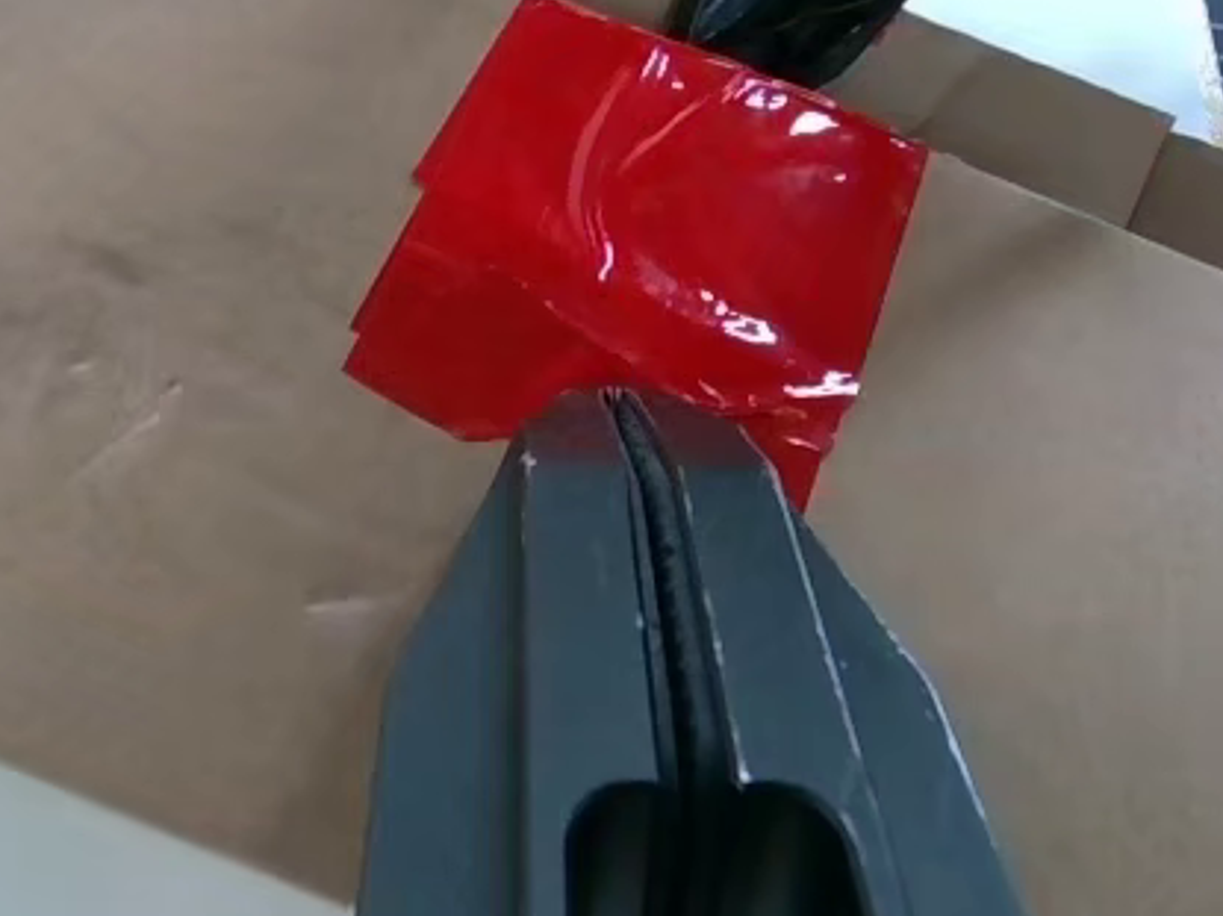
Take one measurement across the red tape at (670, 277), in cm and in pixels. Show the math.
True size: about 4.7 cm
Opposite edges: (417, 183), (867, 351)
Apparent size = sqrt((867 - 417)^2 + (351 - 183)^2) = 480 px
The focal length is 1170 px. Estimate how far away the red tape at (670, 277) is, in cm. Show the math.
Depth = focal length * true size / apparent size = 1170 * 4.7 / 480 = 11.5 cm
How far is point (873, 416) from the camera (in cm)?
11.1
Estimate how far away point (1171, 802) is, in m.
0.10
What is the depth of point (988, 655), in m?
0.10
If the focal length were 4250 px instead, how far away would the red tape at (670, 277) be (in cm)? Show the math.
Depth = focal length * true size / apparent size = 4250 * 4.7 / 480 = 41.6 cm
